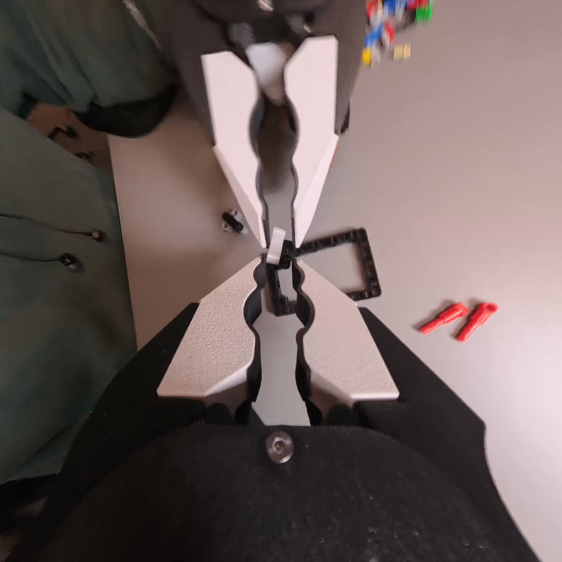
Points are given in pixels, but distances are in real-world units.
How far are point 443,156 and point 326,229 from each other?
0.100 meters

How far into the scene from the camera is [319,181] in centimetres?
13.4

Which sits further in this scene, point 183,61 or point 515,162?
point 515,162

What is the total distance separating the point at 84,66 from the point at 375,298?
35.4cm

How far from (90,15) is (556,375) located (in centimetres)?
45.0

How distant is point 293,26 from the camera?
113 millimetres

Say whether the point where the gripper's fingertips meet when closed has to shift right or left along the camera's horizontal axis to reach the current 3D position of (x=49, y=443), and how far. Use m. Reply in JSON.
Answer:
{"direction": "left", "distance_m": 0.235}

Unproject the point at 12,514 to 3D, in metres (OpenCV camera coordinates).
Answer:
(-0.479, 0.415, 0.420)

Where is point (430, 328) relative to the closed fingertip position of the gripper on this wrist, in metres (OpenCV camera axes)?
(0.104, 0.048, 0.012)

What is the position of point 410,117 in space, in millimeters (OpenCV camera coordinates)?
(104, -132, 190)

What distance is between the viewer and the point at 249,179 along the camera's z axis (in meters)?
0.133

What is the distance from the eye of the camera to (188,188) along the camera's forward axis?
0.264 m

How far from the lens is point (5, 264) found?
0.640ft

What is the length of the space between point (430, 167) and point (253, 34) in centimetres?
14.8

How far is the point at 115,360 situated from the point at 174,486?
0.897ft

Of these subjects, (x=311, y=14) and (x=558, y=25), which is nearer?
(x=311, y=14)

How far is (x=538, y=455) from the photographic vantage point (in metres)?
0.142

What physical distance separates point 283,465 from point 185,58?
0.173m

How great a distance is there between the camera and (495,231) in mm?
163

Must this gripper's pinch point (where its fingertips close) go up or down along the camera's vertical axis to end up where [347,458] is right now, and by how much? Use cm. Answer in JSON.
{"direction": "down", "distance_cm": 5.0}

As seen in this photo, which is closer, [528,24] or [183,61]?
[183,61]

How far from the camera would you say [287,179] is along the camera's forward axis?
22.3 cm

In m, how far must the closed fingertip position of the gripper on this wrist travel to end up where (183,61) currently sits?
0.114

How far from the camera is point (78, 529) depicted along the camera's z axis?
0.039m

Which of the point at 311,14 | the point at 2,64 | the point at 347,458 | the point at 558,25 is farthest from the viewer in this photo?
the point at 2,64

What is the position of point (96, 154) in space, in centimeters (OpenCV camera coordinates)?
(-27.2, -18.8, 34.9)

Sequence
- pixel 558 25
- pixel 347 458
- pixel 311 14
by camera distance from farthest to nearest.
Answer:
pixel 558 25, pixel 311 14, pixel 347 458
